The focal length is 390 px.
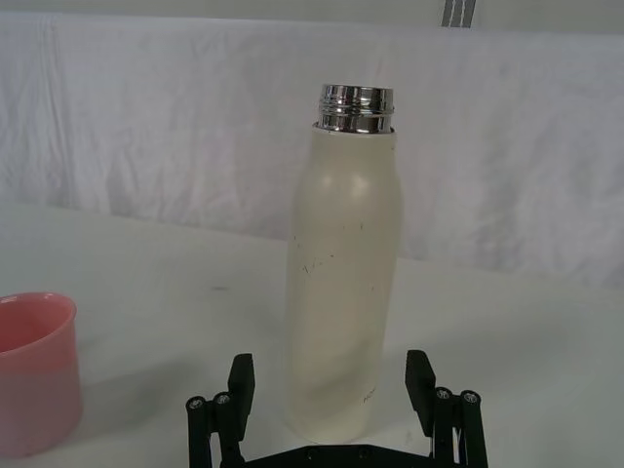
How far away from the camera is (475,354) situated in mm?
361

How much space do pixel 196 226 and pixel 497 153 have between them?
49.6 centimetres

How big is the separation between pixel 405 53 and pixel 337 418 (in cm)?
47.1

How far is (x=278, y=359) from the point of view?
338 millimetres

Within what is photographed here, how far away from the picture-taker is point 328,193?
193 millimetres

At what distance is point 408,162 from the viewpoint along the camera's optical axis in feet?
1.86

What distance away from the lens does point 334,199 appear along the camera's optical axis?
0.629ft

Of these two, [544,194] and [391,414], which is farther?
[544,194]

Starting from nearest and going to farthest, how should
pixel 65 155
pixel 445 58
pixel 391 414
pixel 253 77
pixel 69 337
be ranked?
pixel 69 337, pixel 391 414, pixel 445 58, pixel 253 77, pixel 65 155

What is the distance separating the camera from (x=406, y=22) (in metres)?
0.70

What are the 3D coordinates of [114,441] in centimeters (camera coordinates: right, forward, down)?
(-13.3, 25.2, 13.3)

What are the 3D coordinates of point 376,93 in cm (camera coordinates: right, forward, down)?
(3.0, 18.6, -7.2)

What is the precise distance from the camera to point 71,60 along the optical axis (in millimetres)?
619

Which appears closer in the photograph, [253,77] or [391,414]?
[391,414]

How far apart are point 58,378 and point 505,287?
1.579 feet

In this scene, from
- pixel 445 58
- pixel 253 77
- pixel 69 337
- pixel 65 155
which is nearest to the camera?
pixel 69 337

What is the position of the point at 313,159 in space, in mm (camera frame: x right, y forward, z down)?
(-1, 201, -42)

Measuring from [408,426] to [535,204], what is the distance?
1.369ft

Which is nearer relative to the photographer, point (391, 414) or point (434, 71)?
point (391, 414)

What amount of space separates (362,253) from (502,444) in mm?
187

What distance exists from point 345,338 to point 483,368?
7.54 inches

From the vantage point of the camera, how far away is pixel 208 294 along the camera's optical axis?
0.43 meters

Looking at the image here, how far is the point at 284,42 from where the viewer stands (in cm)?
54.6
